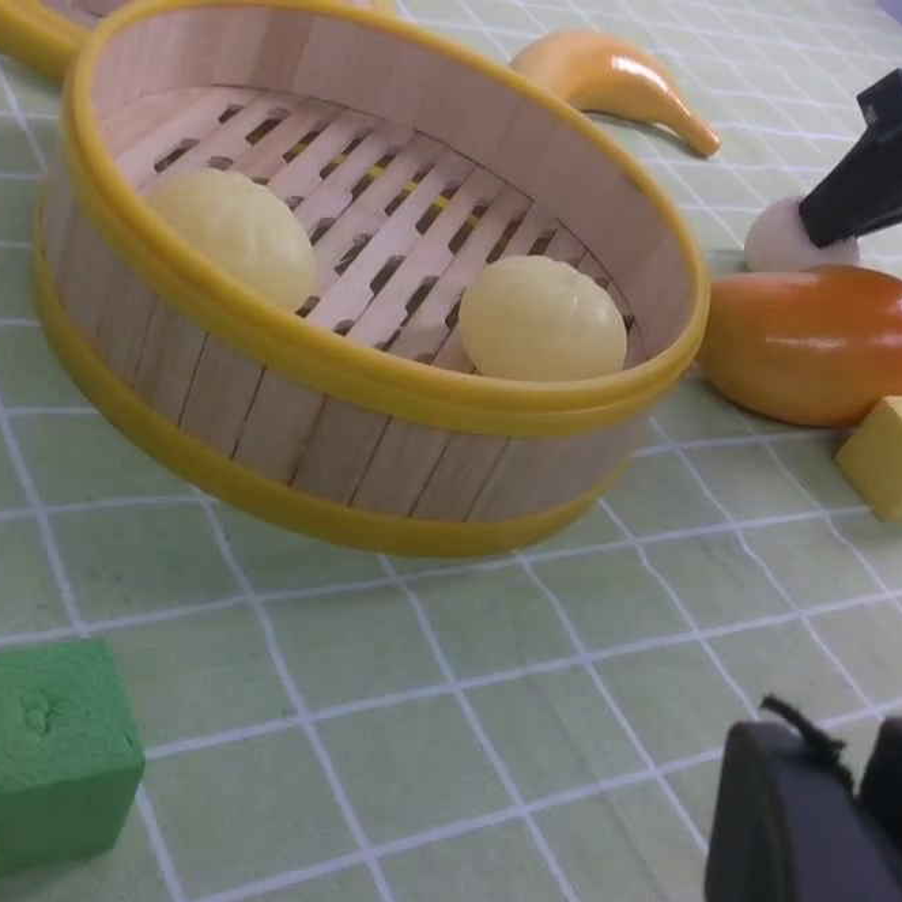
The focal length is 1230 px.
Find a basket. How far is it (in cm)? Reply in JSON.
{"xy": [325, 412], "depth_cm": 33.1}
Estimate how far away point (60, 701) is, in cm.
25.5
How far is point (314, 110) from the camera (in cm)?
48.0
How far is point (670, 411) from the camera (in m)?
0.473
